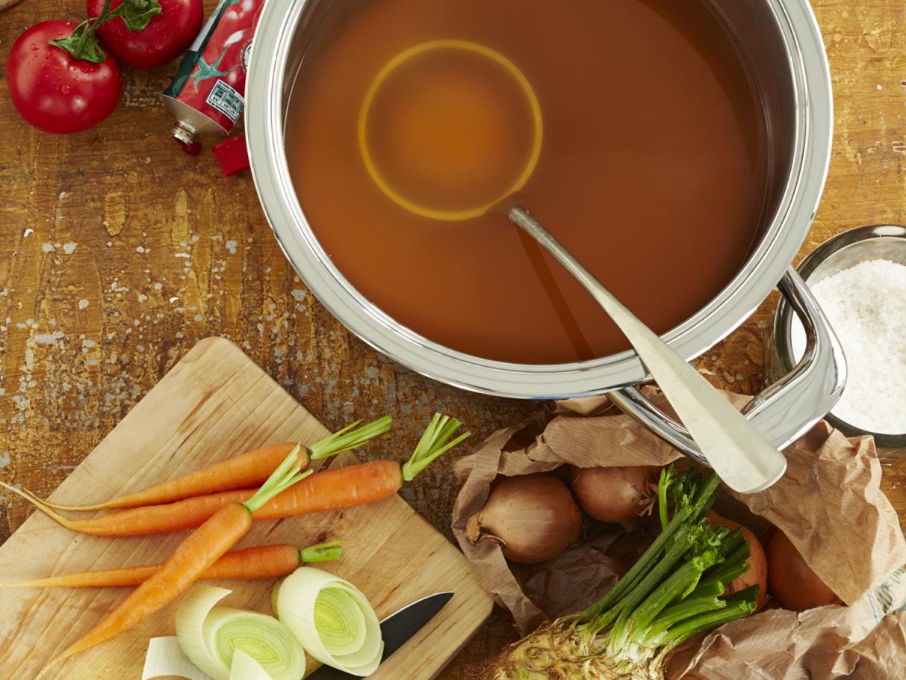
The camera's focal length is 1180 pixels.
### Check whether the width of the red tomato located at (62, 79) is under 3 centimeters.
no

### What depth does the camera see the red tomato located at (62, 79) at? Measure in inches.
22.2 inches from the camera.

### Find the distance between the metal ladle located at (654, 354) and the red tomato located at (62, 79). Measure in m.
I'd say 0.307 meters.

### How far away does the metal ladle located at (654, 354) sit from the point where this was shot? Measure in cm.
I'd say 45.0 centimeters.

